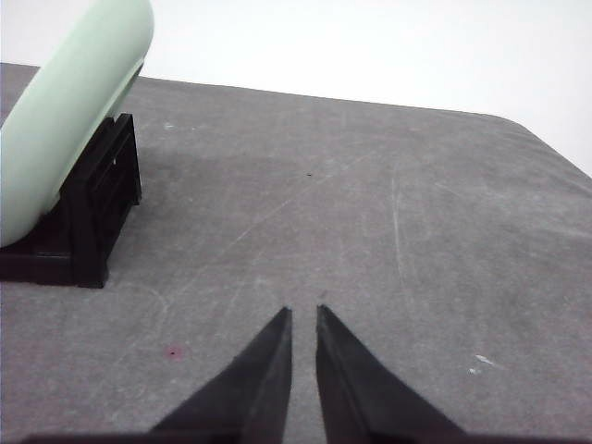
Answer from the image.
### Compute the depth of point x=228, y=350 in camera coordinates. Answer in cm. Just the number.
25.3

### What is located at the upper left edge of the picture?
It is a smooth, pale green object with a rounded edge, resting in a black stand or rack.

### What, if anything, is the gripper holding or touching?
Nothing.

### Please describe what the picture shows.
The picture shows a worn grey surface with a pale green object in a black holder on the left and the dark fingers of a gripper at the bottom.

### Is point x=44, y=51 nearer than 100 cm to the camera or not? True or false?
true

### What distance is the spot at x=73, y=111 from the camera at (cm)? Just the number.
20.4

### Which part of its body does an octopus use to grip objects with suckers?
An octopus grips objects with its arms, which are lined with suckers.

